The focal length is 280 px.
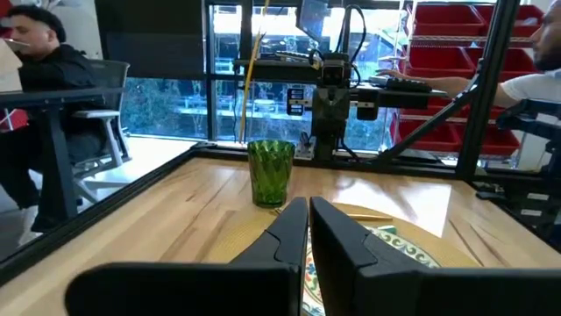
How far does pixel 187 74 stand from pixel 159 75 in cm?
31.2

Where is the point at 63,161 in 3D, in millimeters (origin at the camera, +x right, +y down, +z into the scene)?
(-934, 6, 1195)

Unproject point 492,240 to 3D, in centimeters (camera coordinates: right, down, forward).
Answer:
(32.4, 12.5, 43.5)

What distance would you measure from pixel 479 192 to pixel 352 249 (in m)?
0.673

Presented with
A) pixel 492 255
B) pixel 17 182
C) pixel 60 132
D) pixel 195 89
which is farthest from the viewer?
pixel 195 89

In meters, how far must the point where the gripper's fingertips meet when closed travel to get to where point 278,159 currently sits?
0.384

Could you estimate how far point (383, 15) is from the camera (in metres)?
2.869

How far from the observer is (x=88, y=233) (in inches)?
16.23

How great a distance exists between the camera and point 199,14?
295.6 cm

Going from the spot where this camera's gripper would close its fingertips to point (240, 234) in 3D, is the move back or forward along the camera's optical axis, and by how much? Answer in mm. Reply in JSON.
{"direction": "forward", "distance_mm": 313}

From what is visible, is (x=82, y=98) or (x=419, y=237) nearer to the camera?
(x=419, y=237)

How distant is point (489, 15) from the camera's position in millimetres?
2359

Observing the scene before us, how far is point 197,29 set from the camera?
118.13 inches

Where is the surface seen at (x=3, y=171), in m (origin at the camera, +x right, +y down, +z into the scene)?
(-1.483, 0.059, 1.489)

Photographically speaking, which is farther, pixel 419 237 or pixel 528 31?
pixel 528 31

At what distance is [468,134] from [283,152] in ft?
1.484

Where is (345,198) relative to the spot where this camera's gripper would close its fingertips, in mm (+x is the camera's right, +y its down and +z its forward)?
(114, 57, 452)

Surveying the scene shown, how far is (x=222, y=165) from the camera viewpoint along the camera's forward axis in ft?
2.367

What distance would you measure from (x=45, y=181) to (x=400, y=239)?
144.6cm

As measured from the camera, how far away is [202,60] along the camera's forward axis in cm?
310.4

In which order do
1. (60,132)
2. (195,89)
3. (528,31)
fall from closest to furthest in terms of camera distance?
(60,132), (528,31), (195,89)

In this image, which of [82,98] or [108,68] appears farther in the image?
[108,68]

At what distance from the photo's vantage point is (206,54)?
312.4 centimetres

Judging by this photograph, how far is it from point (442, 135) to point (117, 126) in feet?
8.273

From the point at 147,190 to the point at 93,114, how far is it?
1.283 meters

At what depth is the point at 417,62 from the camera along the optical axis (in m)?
2.452

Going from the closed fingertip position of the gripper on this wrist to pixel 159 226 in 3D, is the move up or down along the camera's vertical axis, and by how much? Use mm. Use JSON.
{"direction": "down", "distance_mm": 83}
